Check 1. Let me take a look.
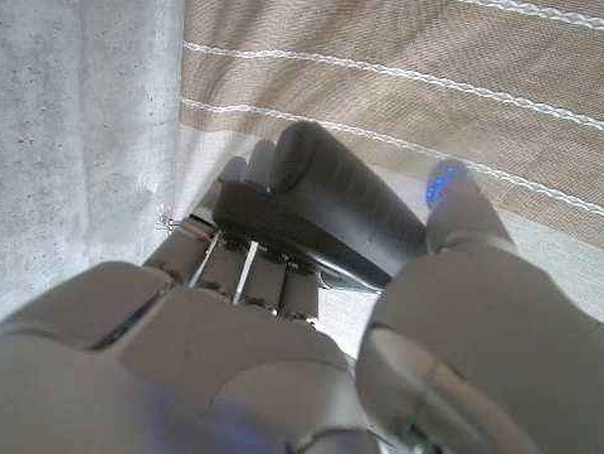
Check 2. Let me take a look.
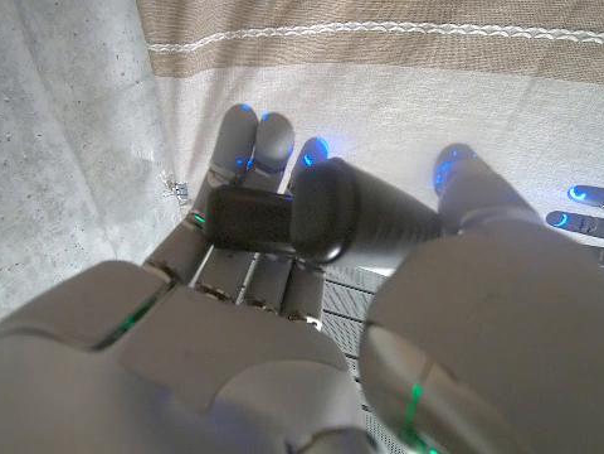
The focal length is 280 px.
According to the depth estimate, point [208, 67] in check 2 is 57.3cm from the camera.
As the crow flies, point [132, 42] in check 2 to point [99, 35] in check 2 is 9.5cm.
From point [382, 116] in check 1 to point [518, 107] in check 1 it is 20.5cm.
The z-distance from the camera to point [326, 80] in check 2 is 54.0cm.
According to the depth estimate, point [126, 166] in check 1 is 66.0cm from the camera.
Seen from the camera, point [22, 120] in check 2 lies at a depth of 41.8cm.
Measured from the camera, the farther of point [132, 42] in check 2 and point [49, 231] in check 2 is point [132, 42] in check 2.
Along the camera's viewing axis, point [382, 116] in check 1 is 54.7cm out.
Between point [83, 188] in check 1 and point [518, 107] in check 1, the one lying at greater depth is point [83, 188] in check 1.
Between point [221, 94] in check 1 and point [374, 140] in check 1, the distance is 33.3cm.
